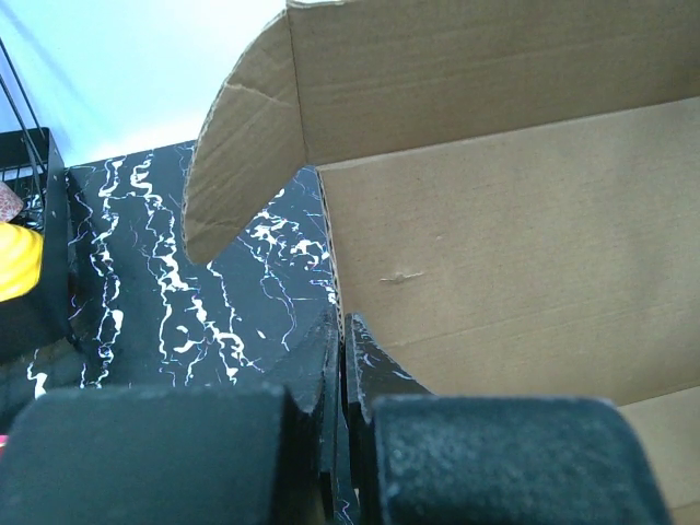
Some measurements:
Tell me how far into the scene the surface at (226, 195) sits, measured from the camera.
Approximately 11.5 centimeters.

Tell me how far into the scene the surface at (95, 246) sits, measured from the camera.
Approximately 44.9 centimeters.

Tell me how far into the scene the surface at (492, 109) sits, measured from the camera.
Approximately 14.5 centimeters.

